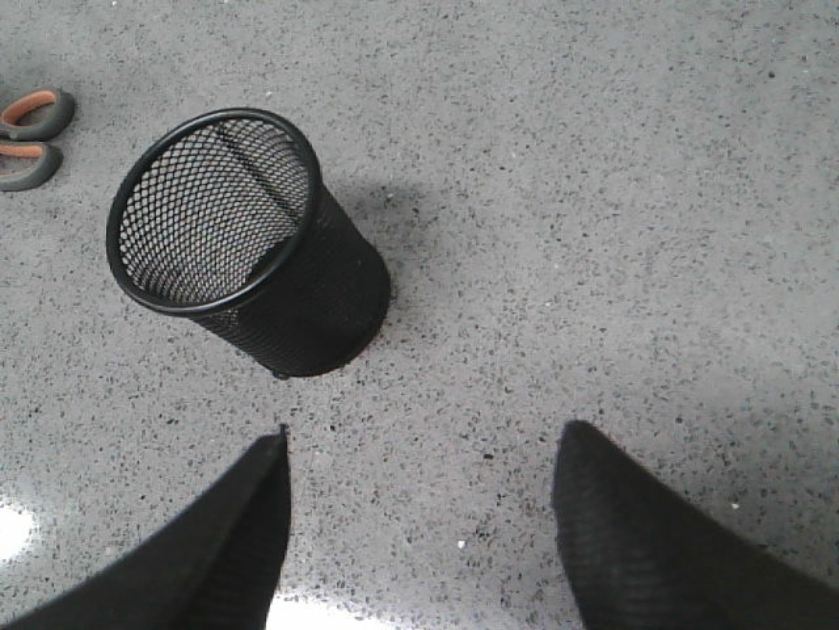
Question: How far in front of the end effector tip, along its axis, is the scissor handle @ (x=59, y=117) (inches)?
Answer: 13.6 in

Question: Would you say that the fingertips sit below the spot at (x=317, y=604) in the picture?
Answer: no

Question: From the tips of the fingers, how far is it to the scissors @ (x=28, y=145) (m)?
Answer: 0.413 m

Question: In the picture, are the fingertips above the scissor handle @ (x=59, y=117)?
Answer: no

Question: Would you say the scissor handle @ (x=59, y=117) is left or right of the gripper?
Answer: left

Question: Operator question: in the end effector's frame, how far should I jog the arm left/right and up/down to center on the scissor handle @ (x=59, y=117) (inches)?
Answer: left 9.2 in / up 1.4 in

